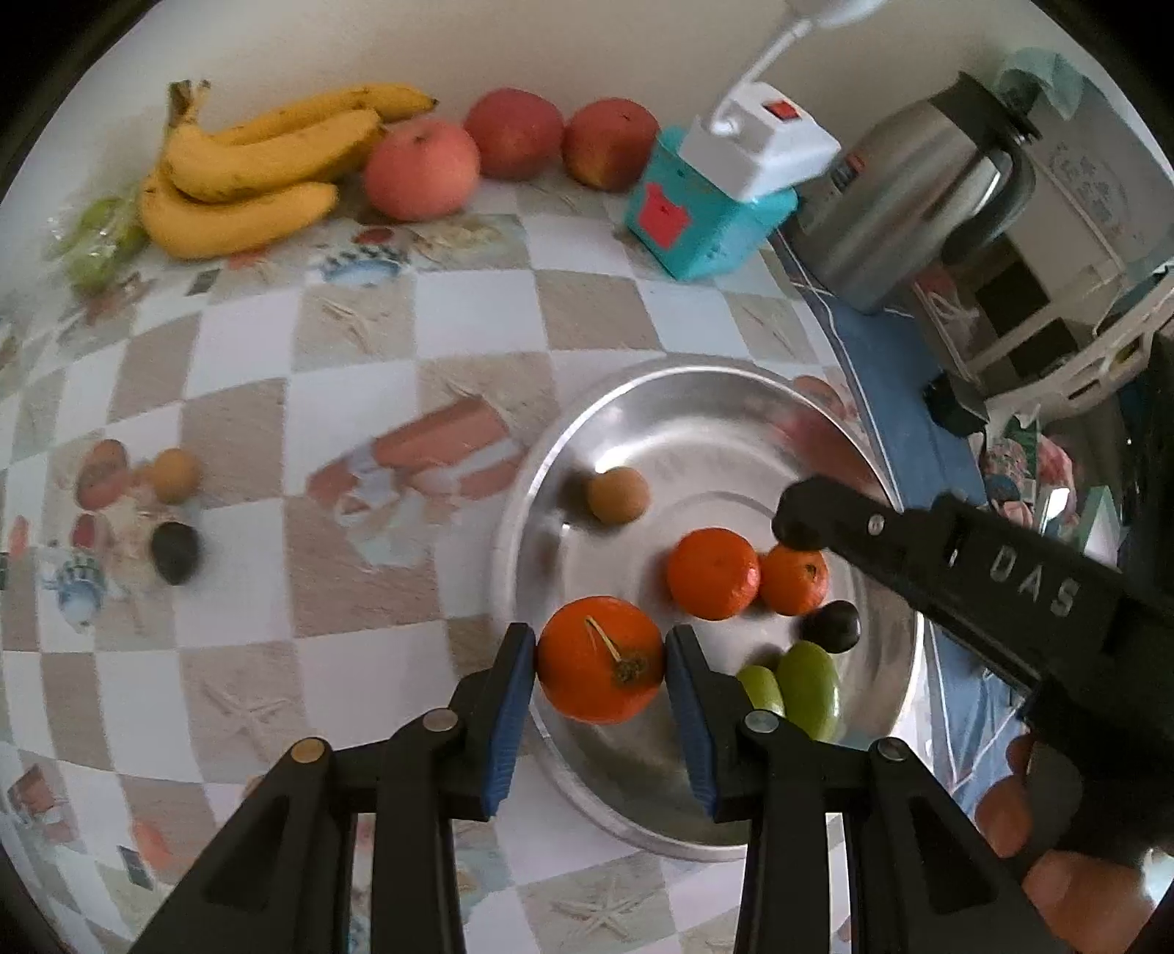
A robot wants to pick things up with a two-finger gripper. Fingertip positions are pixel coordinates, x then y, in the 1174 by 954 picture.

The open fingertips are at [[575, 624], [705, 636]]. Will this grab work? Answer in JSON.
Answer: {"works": false, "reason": "finger_hits_object"}

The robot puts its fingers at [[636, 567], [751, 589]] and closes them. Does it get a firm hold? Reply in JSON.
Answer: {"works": true}

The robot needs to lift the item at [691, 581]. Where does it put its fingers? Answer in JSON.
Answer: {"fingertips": [[668, 509], [719, 650]]}

